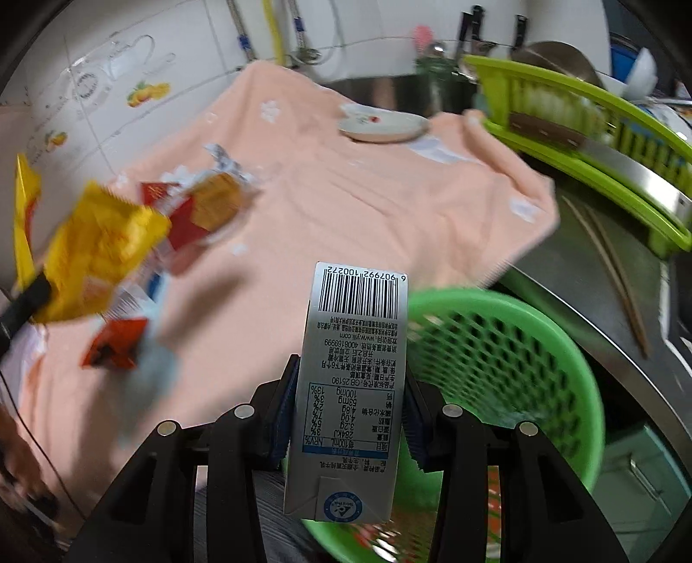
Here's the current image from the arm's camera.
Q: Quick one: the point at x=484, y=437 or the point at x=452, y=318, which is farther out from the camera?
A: the point at x=452, y=318
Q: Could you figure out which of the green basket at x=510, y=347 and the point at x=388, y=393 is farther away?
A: the green basket at x=510, y=347
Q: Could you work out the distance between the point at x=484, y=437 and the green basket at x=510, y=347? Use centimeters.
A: 22 cm
